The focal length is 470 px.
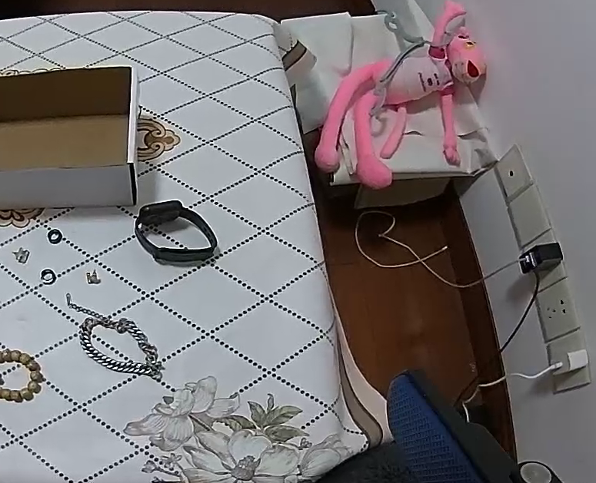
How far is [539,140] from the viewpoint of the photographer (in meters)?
0.761

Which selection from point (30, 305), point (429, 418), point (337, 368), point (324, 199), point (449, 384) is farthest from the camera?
point (324, 199)

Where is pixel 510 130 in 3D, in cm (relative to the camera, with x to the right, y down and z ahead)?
(41.7, -20.6, 83.3)

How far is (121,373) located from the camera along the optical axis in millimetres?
370

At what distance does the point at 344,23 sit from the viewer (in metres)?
0.981

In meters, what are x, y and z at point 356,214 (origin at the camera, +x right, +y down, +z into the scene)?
(0.129, -0.058, 1.040)

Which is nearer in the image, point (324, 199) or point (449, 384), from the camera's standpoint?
point (449, 384)

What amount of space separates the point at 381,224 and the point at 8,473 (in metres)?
0.881

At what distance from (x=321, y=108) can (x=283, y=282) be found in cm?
54.6

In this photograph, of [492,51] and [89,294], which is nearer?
[89,294]

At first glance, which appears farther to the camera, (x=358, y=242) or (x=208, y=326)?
(x=358, y=242)

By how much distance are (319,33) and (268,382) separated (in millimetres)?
806

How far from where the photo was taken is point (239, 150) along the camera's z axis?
1.628 ft

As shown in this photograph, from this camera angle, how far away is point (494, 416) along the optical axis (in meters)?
0.887

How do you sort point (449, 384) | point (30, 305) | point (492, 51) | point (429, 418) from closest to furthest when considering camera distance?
point (429, 418) → point (30, 305) → point (492, 51) → point (449, 384)

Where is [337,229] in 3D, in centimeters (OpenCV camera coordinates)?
(8.5, -2.6, 101.8)

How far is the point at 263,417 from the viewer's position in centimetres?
38.7

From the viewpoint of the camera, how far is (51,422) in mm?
335

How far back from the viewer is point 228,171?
1.580 ft

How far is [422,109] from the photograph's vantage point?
953 millimetres

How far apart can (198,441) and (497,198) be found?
76.2cm

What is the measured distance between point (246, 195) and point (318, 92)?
51.0cm

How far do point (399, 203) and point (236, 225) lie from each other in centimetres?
59.3
